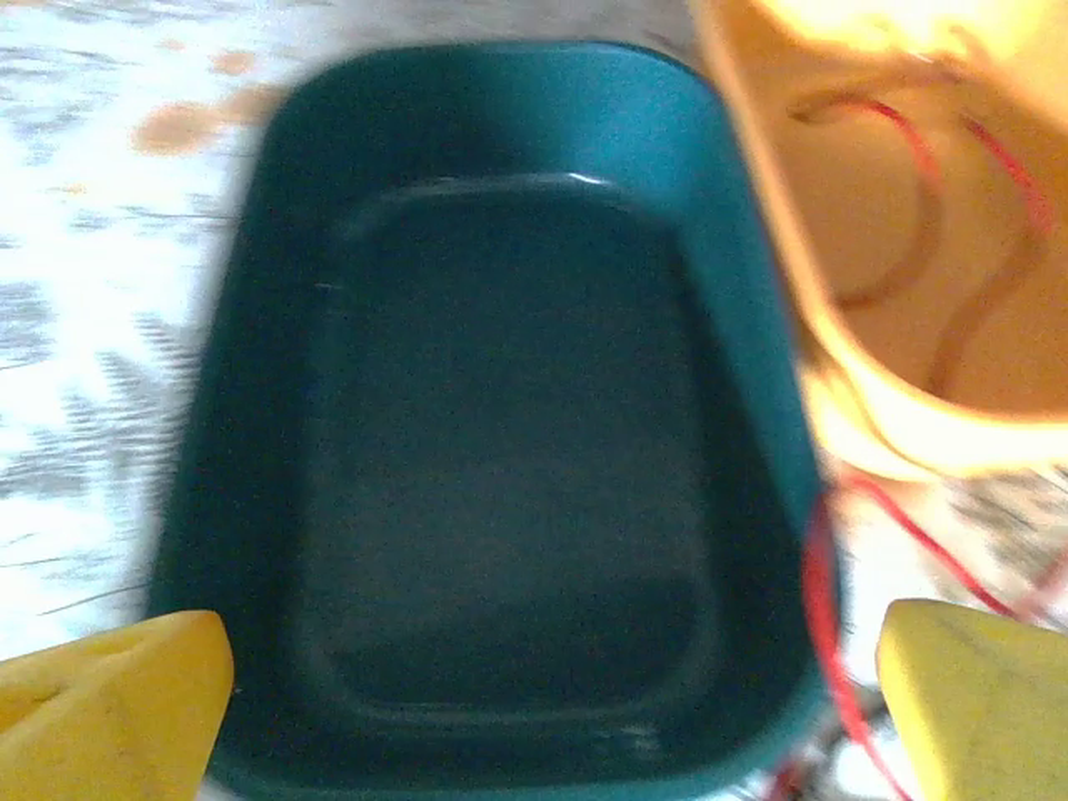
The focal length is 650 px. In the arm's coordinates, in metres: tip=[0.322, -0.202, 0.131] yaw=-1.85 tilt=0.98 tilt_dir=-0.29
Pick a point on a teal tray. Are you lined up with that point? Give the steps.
Teal tray: pixel (494, 491)
Going straight down, the gripper lands at: (543, 708)
Error right in the image ≈ -0.016 m
Error up in the image ≈ 0.068 m
Image right, in the arm's axes = (cos(yaw), sin(yaw)) = (cos(-1.85), sin(-1.85)) = (-0.276, -0.961)
Image up, in the arm's axes = (-sin(yaw), cos(yaw)) = (0.961, -0.276)
Move = error right × image right + error up × image up = -0.016 × (-0.276, -0.961) + 0.068 × (0.961, -0.276) = (0.070, -0.003) m
New position = tip + move = (0.322, -0.202) + (0.070, -0.003) = (0.392, -0.205) m
Distance to move = √(0.070² + (-0.003)²) = 0.070 m
Lined up (within 0.02 m)? 0.070 ≥ 0.02, so no
